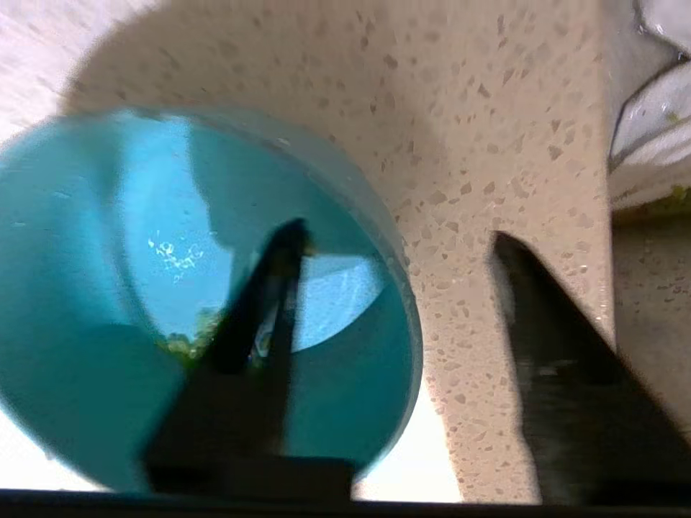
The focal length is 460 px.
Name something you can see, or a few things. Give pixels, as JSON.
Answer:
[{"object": "bowl", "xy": [110, 288]}]

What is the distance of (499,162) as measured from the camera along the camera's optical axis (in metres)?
0.133

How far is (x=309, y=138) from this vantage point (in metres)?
0.127

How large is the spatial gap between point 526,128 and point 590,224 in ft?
0.122

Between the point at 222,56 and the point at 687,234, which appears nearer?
the point at 222,56

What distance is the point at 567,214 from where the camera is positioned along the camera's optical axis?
138mm

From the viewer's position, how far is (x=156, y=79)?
0.131m

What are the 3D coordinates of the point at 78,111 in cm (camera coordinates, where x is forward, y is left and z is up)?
(13.7, 7.8, 4.3)

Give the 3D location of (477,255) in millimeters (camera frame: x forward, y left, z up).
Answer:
(146, -42, 1)

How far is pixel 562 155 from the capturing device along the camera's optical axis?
0.131 meters

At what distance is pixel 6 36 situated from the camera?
12.9cm

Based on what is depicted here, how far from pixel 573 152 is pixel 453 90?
39 millimetres

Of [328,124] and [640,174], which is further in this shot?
[640,174]

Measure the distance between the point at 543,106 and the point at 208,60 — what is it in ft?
0.305

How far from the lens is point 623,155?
327 millimetres

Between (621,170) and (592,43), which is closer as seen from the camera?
(592,43)

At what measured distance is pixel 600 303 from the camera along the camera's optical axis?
150 millimetres

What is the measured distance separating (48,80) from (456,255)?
130mm
